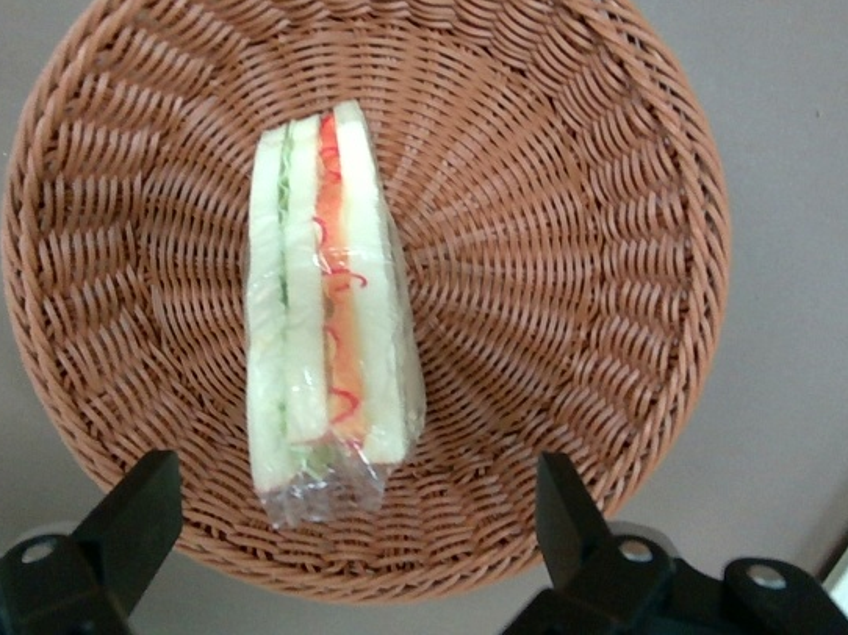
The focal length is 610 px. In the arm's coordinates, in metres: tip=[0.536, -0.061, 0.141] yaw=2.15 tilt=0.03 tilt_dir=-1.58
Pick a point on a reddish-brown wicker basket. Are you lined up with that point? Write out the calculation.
Reddish-brown wicker basket: pixel (560, 277)
Where the gripper would land: (368, 434)
Gap right in the image: about 0.080 m
Gap up in the image: about 0.029 m
Image right, in the arm's axes = (cos(yaw), sin(yaw)) = (cos(2.15), sin(2.15)) = (-0.547, 0.837)
Image up, in the arm's axes = (-sin(yaw), cos(yaw)) = (-0.837, -0.547)
Move = gap right * image right + gap up * image up = 0.080 * (-0.547, 0.837) + 0.029 * (-0.837, -0.547) = (-0.068, 0.051) m
Goal = tip + move = (0.536, -0.061) + (-0.068, 0.051) = (0.468, -0.010) m
Length of the move = sqrt((-0.068)^2 + 0.051^2) = 0.085 m
Lined up (within 0.02 m)? 0.085 >= 0.02, so no
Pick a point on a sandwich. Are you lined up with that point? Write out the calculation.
Sandwich: pixel (329, 308)
Where the gripper would land: (368, 434)
Gap right in the image: about -0.015 m
Gap up in the image: about 0.032 m
Image right, in the arm's axes = (cos(yaw), sin(yaw)) = (cos(2.15), sin(2.15)) = (-0.547, 0.837)
Image up, in the arm's axes = (-sin(yaw), cos(yaw)) = (-0.837, -0.547)
Move = gap right * image right + gap up * image up = -0.015 * (-0.547, 0.837) + 0.032 * (-0.837, -0.547) = (-0.019, -0.030) m
Goal = tip + move = (0.536, -0.061) + (-0.019, -0.030) = (0.517, -0.091) m
Length of the move = sqrt((-0.019)^2 + (-0.030)^2) = 0.036 m
Lined up (within 0.02 m)? 0.036 >= 0.02, so no
